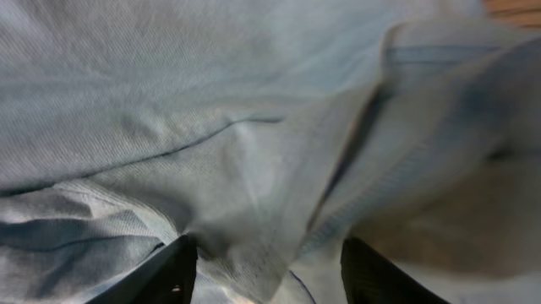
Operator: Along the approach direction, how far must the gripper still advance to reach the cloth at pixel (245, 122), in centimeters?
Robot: 2.2
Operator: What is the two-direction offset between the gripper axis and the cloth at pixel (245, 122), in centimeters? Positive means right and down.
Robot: [-0.8, -3.9]
